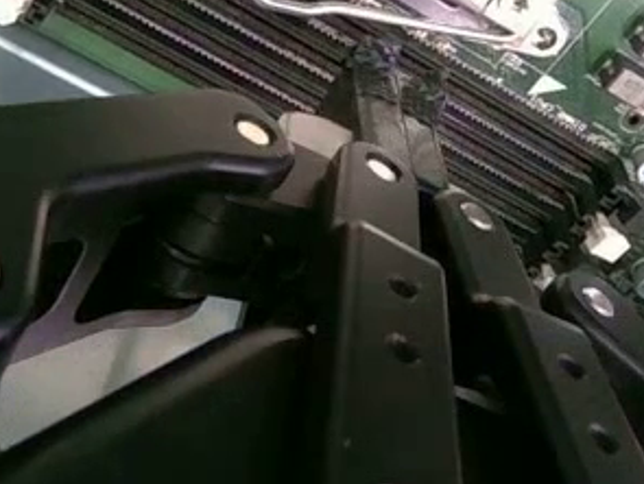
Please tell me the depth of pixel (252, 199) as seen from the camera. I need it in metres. About 0.108 metres.
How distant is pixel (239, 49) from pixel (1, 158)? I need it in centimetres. Just about 11.7 centimetres.
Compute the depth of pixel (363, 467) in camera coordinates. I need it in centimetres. Roughly 6.8 centimetres.
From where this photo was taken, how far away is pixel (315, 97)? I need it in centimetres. Maybe 20.3 centimetres.
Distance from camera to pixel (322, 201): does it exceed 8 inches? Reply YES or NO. NO.
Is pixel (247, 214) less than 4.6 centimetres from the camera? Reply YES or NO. NO.
